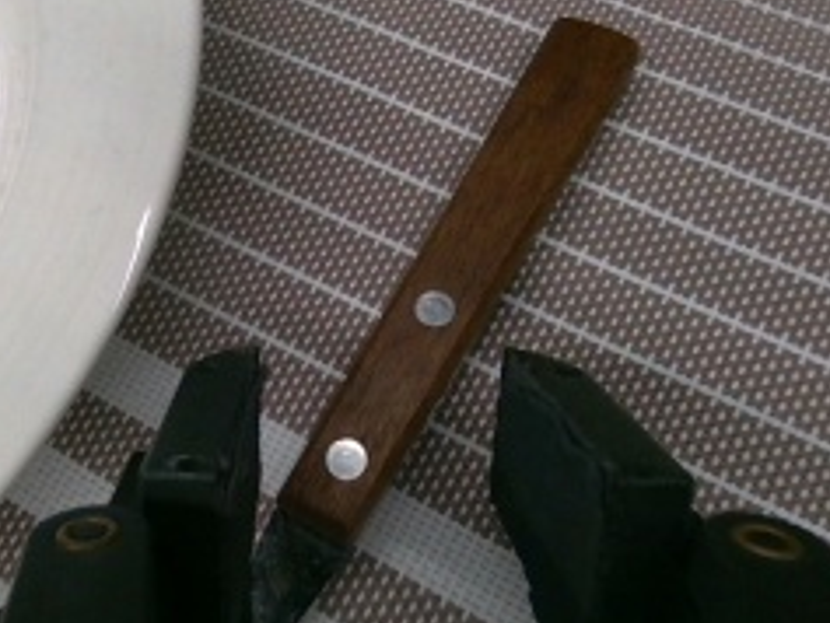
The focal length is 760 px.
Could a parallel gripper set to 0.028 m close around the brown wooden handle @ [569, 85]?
Yep
